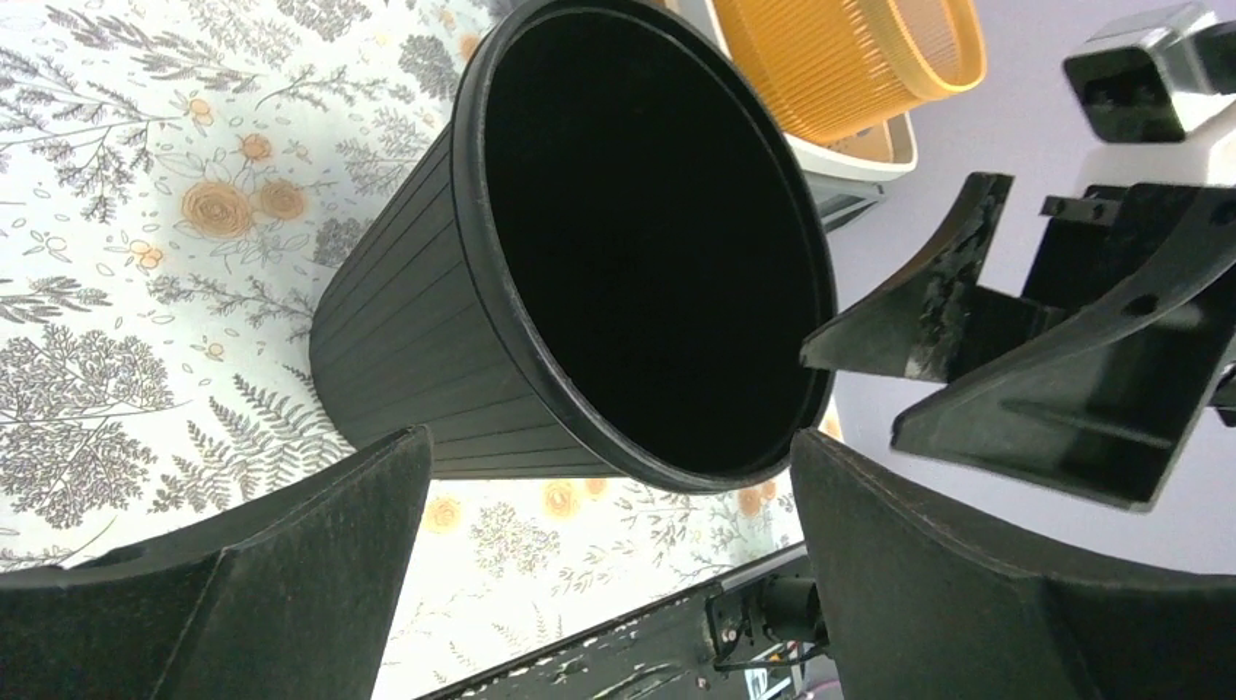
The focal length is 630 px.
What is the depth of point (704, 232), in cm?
40.6
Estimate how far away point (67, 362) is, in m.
0.34
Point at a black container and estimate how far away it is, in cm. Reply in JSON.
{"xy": [577, 299], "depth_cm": 48.8}
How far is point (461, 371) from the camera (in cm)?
26.2
